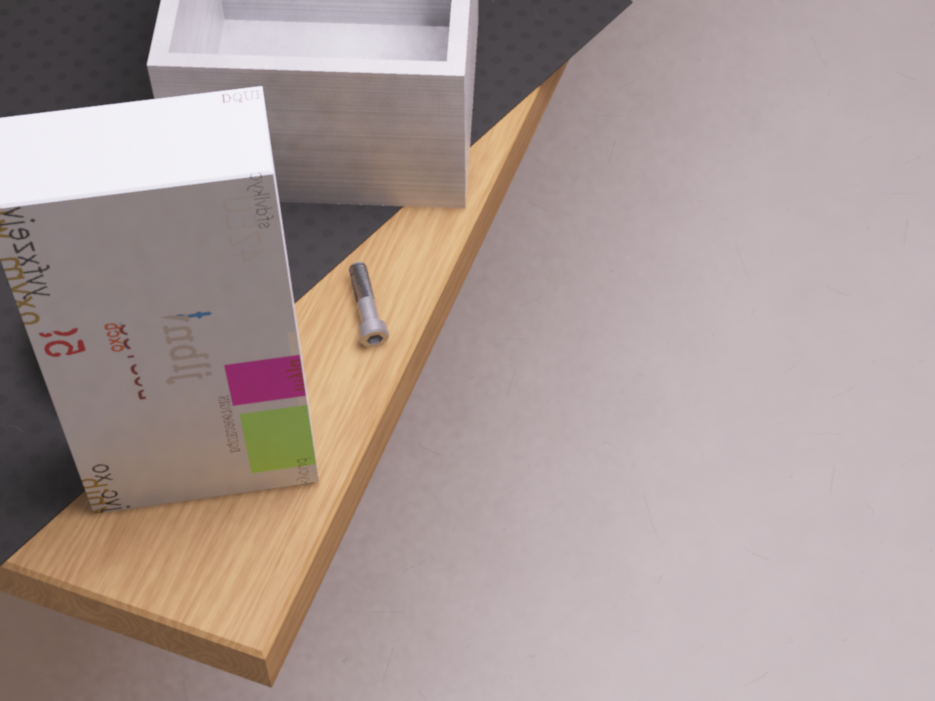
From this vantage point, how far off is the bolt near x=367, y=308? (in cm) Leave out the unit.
71.0
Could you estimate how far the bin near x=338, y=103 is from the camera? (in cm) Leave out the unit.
70.2
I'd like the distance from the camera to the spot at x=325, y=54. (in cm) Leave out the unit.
80.2
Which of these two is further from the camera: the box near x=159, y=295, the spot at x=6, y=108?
spot at x=6, y=108
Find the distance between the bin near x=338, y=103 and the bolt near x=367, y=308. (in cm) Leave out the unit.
8.4
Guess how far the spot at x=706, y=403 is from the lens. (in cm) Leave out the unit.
143.3
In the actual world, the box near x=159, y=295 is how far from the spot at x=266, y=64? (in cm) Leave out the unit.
16.1
